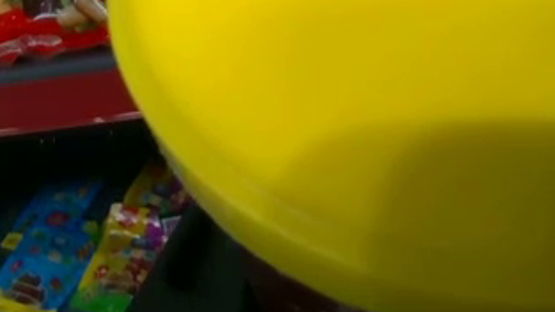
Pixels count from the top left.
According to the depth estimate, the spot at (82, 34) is 47.7 centimeters from the camera.
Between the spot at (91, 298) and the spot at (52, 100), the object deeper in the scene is the spot at (91, 298).
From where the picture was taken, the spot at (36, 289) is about 84.9 centimeters away.
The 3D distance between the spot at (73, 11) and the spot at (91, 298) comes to 46.4 centimeters.
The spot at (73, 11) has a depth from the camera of 47.2 centimeters.
